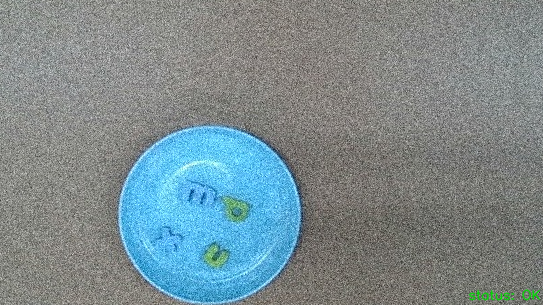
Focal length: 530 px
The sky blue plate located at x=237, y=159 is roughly 7.9 inches across.
